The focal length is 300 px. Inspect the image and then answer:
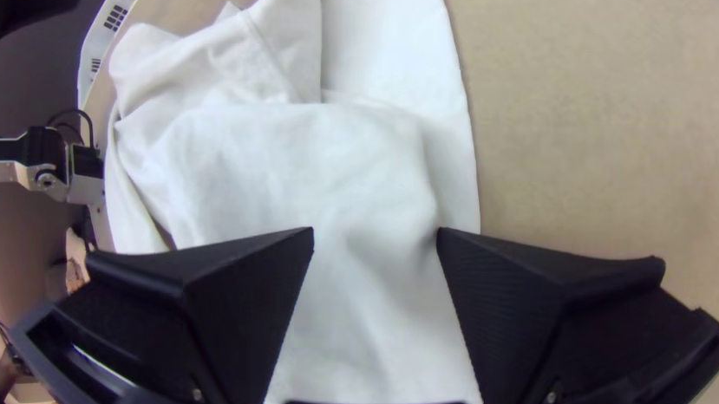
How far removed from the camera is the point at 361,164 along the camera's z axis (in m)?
0.113

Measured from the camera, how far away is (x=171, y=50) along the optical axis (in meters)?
0.126

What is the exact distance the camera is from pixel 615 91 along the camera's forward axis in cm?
10.5

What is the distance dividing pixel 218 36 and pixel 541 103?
162 mm

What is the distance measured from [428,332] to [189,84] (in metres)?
0.166

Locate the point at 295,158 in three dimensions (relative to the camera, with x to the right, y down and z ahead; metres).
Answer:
(-0.025, -0.017, 0.114)

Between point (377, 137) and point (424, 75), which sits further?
point (424, 75)

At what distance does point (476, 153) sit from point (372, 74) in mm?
72

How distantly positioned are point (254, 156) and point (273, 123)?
0.015 metres

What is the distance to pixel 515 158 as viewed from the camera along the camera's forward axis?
0.129 metres

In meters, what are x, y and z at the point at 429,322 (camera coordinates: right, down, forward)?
(0.031, 0.057, 0.127)

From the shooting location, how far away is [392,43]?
0.493 feet

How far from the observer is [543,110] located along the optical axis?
12.2 cm

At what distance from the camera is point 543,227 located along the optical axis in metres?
0.124

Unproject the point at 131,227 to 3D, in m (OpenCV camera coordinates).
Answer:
(-0.132, 0.021, 0.135)

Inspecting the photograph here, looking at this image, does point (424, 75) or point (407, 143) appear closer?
point (407, 143)

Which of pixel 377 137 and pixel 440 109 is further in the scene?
pixel 440 109

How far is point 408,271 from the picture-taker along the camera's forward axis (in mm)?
117

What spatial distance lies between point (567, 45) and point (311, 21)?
140 millimetres

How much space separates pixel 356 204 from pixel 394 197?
0.014 m

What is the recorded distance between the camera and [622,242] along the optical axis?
10.6 cm
